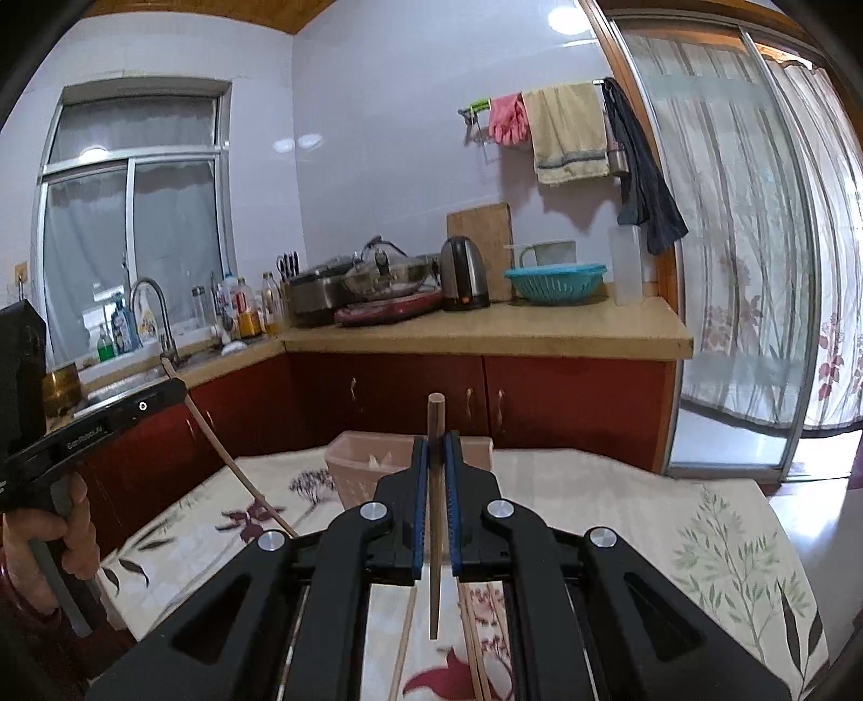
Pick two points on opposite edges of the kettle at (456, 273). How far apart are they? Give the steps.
Actual size ≈ 13.8 cm
Edges: (440, 275), (485, 270)
Size in the image = √((485 - 440)² + (275 - 270)²) = 45 px
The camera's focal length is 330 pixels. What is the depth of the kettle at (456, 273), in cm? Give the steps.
Depth = focal length · actual size / size in the image = 330 · 13.8 / 45 = 101.2 cm
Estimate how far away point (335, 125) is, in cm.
134.7
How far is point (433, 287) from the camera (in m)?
1.098
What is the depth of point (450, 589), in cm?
30.5
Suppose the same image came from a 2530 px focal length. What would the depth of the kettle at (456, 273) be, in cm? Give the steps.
Depth = focal length · actual size / size in the image = 2530 · 13.8 / 45 = 775.9 cm
